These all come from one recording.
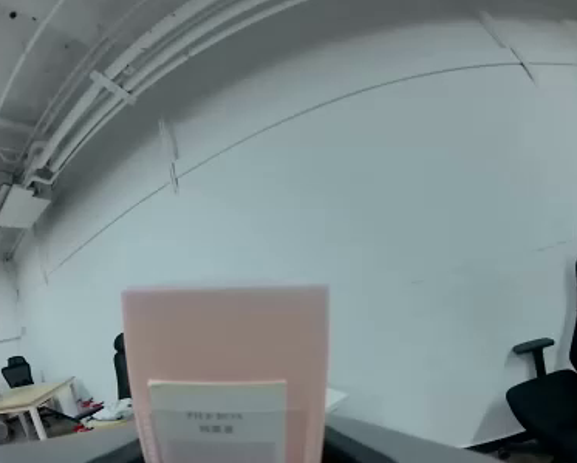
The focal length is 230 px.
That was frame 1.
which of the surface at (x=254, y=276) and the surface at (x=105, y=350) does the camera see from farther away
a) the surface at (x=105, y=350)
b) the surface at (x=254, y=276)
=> a
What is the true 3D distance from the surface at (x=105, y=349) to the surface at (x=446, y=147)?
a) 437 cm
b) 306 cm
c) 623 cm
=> b
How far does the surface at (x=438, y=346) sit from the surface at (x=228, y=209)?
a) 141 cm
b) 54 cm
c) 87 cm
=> a
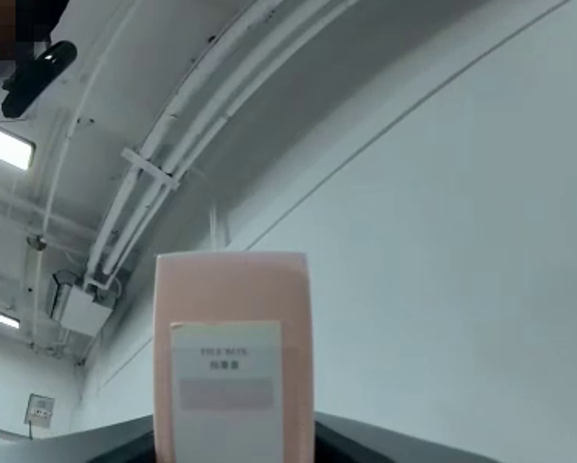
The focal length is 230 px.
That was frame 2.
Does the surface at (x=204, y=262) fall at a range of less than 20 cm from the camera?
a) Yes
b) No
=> a
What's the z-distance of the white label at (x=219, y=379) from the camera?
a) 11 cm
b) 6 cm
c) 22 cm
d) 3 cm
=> b
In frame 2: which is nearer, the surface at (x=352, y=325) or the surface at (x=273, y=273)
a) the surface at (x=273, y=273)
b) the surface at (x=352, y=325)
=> a
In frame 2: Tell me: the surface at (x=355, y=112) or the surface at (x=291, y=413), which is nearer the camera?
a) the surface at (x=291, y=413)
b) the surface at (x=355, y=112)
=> a
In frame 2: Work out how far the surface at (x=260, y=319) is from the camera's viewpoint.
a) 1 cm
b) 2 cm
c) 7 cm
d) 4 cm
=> c
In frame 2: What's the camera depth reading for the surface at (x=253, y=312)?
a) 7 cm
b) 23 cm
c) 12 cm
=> a
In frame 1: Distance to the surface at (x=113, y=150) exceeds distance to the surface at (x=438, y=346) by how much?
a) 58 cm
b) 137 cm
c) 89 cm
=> c
